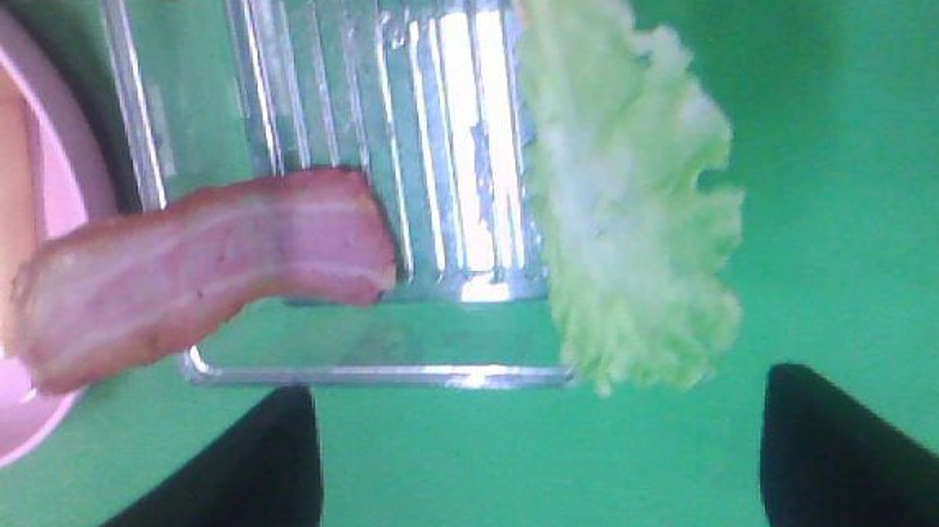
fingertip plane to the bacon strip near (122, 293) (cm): 11.3
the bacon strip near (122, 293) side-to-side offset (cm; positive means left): 11.2
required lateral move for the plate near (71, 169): left
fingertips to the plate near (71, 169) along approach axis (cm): 15.8
